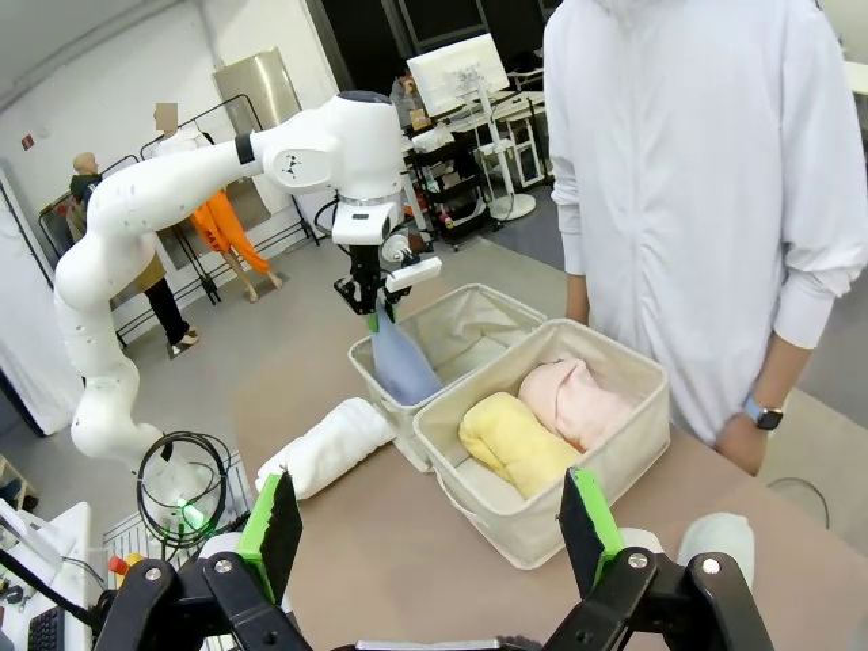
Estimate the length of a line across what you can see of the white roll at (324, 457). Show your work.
True span ≈ 9.2 cm
Opposite edges: (306, 431), (339, 478)
Span in pixels = √((339 − 306)² + (478 − 431)²) = 57 px
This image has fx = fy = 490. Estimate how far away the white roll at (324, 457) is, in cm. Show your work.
Distance = focal length × true span / span in pixels = 490 × 9.2 / 57 = 79.1 cm
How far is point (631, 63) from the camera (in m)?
0.480
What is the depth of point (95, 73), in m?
3.146
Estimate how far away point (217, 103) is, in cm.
376.9
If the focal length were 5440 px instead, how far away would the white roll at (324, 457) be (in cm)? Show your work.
Distance = focal length × true span / span in pixels = 5440 × 9.2 / 57 = 878.0 cm
